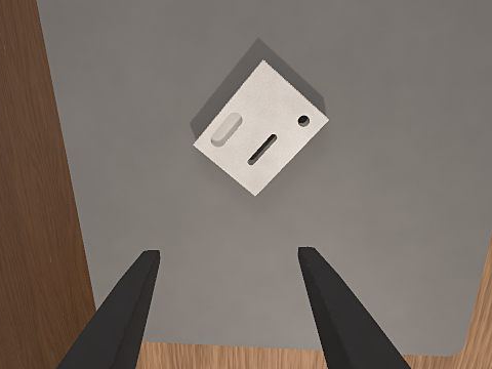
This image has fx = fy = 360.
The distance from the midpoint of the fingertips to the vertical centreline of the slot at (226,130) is 1.8 centimetres.
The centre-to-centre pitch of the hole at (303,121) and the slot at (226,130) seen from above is 5.3 centimetres.
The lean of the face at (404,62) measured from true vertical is 90°.
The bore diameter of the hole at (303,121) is 0.8 centimetres.
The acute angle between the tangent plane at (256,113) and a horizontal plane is 0°.
